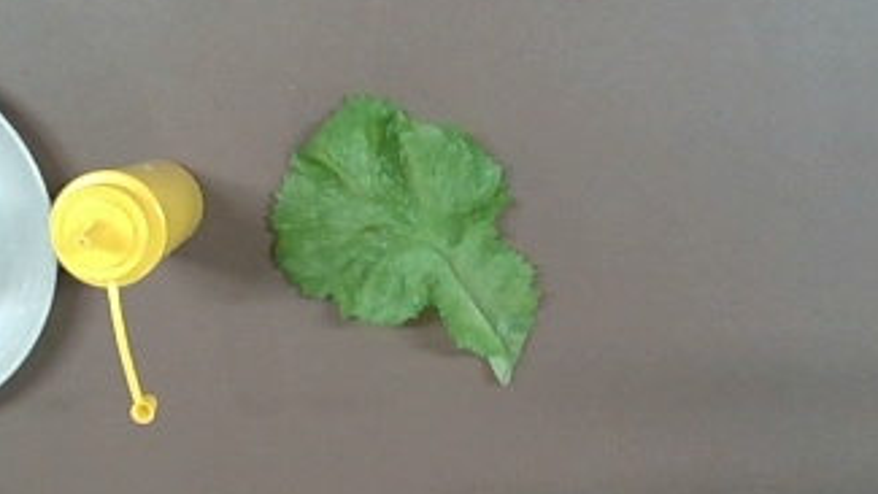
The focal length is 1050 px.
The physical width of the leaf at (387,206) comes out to 14.2 cm.
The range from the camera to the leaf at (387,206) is 55.0 cm.
